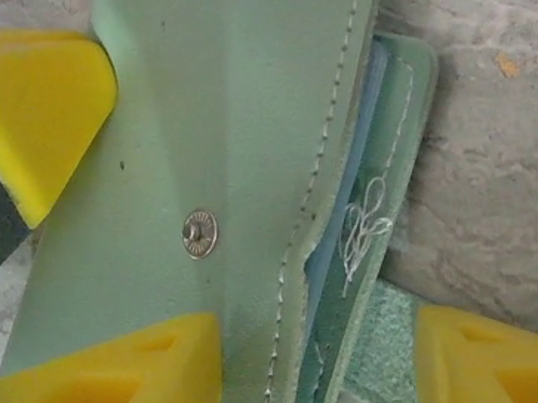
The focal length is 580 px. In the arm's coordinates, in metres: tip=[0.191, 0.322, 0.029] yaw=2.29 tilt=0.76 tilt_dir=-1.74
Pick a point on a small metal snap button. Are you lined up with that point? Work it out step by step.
Small metal snap button: pixel (197, 231)
Where the gripper would land if lowered vertically: (329, 333)
Gap right in the image ≈ -0.024 m
Gap up in the image ≈ 0.016 m
Image right, in the arm's axes = (cos(yaw), sin(yaw)) = (cos(2.29), sin(2.29)) = (-0.659, 0.752)
Image up, in the arm's axes = (-sin(yaw), cos(yaw)) = (-0.752, -0.659)
Move = gap right × image right + gap up × image up = -0.024 × (-0.659, 0.752) + 0.016 × (-0.752, -0.659) = (0.004, -0.029) m
New position = tip + move = (0.191, 0.322) + (0.004, -0.029) = (0.195, 0.293) m
Distance to move = √(0.004² + (-0.029)²) = 0.029 m
Lined up (within 0.02 m)? 0.029 ≥ 0.02, so no
